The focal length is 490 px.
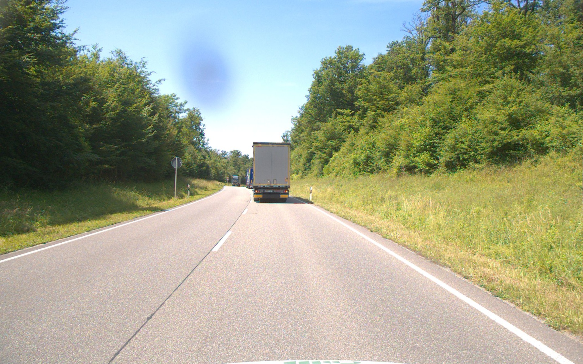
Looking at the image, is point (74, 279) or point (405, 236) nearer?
point (74, 279)

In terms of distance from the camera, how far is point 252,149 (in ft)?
107

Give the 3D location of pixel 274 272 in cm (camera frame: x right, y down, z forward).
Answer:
(-36, 147, 808)

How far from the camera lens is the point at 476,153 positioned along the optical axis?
27.1 m

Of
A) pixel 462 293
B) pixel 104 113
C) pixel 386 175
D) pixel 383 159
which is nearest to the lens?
pixel 462 293

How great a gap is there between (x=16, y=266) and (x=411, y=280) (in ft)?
22.4

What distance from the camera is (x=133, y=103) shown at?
3953 cm

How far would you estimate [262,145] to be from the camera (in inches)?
1278

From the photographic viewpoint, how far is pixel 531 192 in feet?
54.9

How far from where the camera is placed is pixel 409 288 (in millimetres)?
7051

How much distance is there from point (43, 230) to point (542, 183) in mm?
16073

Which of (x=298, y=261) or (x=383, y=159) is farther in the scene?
(x=383, y=159)

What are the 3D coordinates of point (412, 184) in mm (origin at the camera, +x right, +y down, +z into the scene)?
(7147, 348, 30074)

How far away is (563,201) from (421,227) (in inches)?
173

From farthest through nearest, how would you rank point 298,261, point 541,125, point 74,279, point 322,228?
1. point 541,125
2. point 322,228
3. point 298,261
4. point 74,279

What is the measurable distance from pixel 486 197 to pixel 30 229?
16.4 meters

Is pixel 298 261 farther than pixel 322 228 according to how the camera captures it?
No

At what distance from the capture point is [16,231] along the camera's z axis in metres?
14.6

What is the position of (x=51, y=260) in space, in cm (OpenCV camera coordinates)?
(-467, 149, 936)

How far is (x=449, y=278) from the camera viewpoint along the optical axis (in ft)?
26.0

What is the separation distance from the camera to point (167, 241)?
12.2m

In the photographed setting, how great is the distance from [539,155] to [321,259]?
17973mm

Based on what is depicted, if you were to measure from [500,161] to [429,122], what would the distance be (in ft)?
25.3
